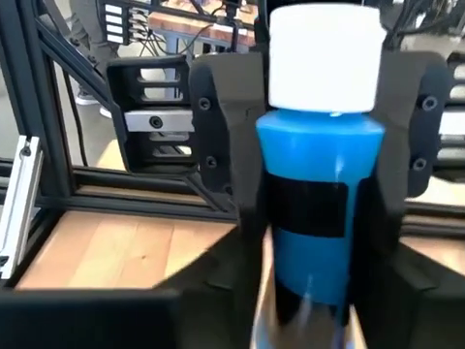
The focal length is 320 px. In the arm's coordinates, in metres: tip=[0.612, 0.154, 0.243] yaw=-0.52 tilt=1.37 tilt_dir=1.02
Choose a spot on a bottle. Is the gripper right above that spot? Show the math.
Bottle: at (320, 137)
Going straight down, the gripper lands at: (304, 225)
Offset right in the image ≈ -0.008 m, ignoring height (the point only appears right of the landing spot because of the viewpoint)
Offset up in the image ≈ -0.018 m, ignoring height (the point only appears above the landing spot because of the viewpoint)
Image right, in the arm's axes = (cos(yaw), sin(yaw)) = (cos(-0.52), sin(-0.52)) = (0.868, -0.497)
Image up, in the arm's axes = (-sin(yaw), cos(yaw)) = (0.497, 0.868)
Move = offset right * image right + offset up * image up = -0.008 * (0.868, -0.497) + (-0.018) * (0.497, 0.868) = (-0.016, -0.012) m
Goal = tip + move = (0.612, 0.154) + (-0.016, -0.012) = (0.596, 0.142) m
Length of the move = sqrt((-0.016)^2 + (-0.012)^2) = 0.02000 m
Lined up (within 0.02 m)? 0.02000 >= 0.02, so no
